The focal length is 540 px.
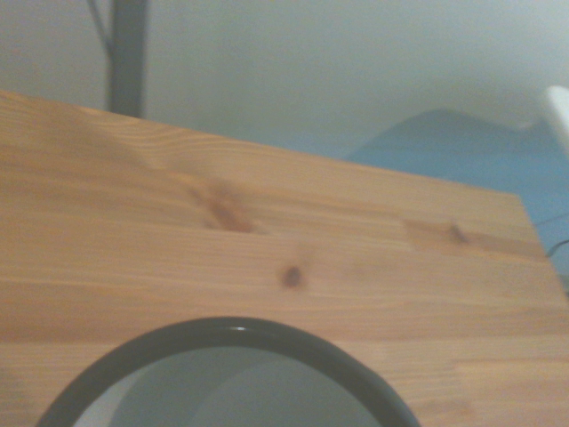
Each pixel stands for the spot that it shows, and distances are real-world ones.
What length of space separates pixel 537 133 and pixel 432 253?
60.3 cm

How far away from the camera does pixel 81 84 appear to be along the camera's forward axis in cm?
69.6

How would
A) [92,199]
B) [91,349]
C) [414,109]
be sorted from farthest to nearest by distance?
[414,109] > [92,199] > [91,349]

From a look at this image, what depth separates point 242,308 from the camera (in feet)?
1.114

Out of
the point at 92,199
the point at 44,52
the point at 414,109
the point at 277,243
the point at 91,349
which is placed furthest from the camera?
the point at 414,109

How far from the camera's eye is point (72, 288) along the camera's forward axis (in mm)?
297

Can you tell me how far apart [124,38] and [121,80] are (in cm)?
3.2

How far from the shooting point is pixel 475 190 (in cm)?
53.6

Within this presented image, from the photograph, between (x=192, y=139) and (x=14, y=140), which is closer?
(x=14, y=140)

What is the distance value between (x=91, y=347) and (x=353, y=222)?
8.73 inches

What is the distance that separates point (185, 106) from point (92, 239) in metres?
0.496

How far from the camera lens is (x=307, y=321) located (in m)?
0.357

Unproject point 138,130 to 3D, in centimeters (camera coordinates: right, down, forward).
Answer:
(-9.8, -6.1, 37.1)

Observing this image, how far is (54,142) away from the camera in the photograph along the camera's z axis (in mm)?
334

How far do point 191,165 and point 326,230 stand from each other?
11.3 cm

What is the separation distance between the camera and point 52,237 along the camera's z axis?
305 mm

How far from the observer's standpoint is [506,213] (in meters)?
0.543

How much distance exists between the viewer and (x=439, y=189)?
51.1 centimetres

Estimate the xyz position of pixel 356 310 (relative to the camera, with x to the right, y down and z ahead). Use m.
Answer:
(0.053, 0.065, 0.382)

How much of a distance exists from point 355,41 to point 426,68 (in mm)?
126

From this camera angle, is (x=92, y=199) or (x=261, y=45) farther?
(x=261, y=45)

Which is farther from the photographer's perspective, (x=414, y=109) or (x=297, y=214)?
(x=414, y=109)

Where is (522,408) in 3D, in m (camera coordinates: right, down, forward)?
(0.179, 0.141, 0.404)
